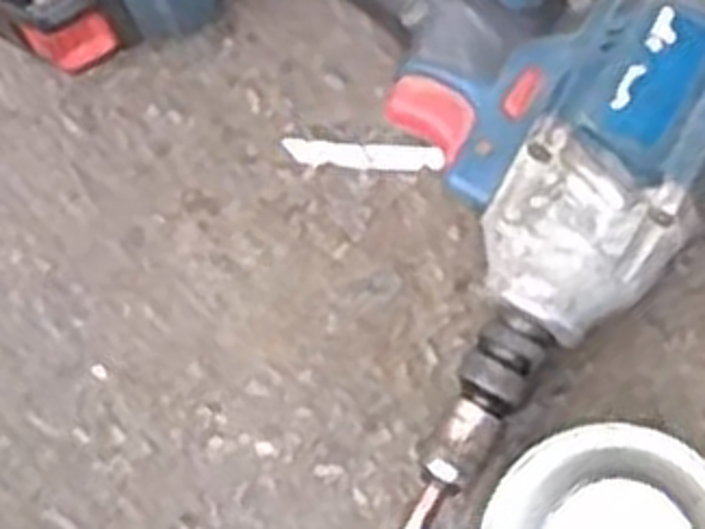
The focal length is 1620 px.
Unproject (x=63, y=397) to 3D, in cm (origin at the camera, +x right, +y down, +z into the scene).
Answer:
(-9.1, 4.2, 51.8)

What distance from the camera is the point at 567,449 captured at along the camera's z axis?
1.362ft

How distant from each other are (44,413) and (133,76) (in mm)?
114

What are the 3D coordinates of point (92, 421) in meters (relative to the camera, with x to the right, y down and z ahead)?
(-0.081, 0.049, 0.514)

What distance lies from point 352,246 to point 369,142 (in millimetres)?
36

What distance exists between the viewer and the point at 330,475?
1.656 feet

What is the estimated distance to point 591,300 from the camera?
1.533 feet

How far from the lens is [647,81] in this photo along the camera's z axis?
18.27 inches

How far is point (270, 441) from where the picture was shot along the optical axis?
20.01 inches

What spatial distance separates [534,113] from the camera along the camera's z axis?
47.7 cm

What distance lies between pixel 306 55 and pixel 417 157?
51 mm

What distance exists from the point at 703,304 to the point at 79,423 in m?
0.20

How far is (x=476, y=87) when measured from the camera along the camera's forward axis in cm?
48.4

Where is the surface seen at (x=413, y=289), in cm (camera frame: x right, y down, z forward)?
(1.9, 0.8, 51.5)

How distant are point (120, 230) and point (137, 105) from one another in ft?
0.14

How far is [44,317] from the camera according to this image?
525mm

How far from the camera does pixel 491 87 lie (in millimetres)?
483
